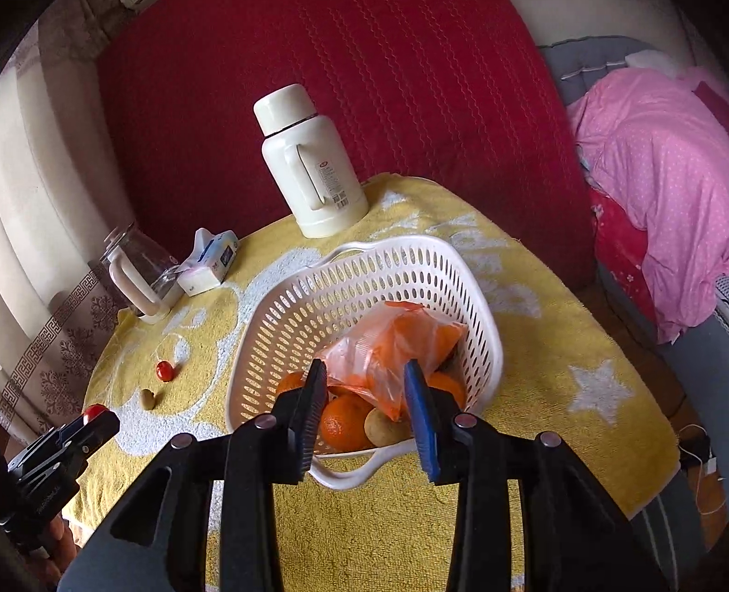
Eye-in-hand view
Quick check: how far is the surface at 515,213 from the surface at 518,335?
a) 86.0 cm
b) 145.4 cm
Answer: a
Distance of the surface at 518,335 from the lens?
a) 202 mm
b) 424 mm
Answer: a
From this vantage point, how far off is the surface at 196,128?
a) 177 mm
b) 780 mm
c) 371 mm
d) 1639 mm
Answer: b
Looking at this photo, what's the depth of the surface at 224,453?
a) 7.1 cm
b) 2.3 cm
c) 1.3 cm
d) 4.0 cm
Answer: a
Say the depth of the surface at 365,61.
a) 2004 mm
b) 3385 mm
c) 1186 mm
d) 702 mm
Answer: d
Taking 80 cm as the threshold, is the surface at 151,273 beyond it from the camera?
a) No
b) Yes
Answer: a
